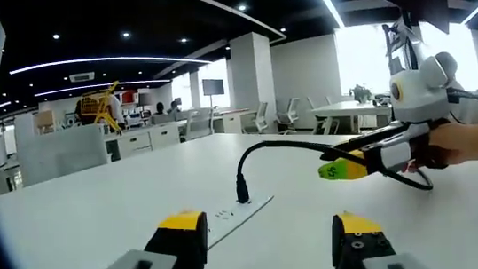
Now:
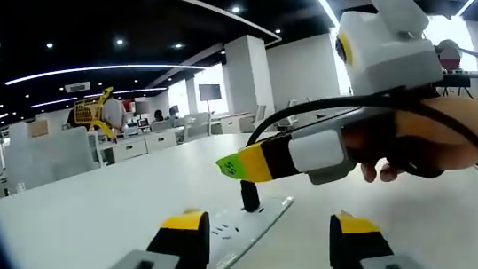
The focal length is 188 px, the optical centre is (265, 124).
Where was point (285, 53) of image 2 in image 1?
[289, 51]
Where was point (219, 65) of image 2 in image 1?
[223, 60]
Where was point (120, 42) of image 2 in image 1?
[126, 35]
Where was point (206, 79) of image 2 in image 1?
[210, 74]
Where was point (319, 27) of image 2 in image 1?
[324, 27]
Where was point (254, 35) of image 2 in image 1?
[260, 32]
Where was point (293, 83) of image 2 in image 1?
[295, 81]
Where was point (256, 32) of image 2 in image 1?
[261, 30]
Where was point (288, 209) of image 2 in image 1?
[269, 203]
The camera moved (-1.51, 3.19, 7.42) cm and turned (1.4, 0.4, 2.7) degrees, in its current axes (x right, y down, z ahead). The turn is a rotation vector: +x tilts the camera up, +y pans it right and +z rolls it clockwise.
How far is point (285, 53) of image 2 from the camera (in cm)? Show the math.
In image 1: (289, 51)
Lens distortion: too large to triangulate
Depth by eye ≈ 503.3 cm
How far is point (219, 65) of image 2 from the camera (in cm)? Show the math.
In image 1: (223, 60)
Lens distortion: small
Corrected for the turn = (223, 60) rotated by (-1.4, -0.4, -2.7) degrees = (219, 67)
Parallax in y = 67 - 65 = 2 px, too small to triangulate
Depth by eye ≈ 579.8 cm
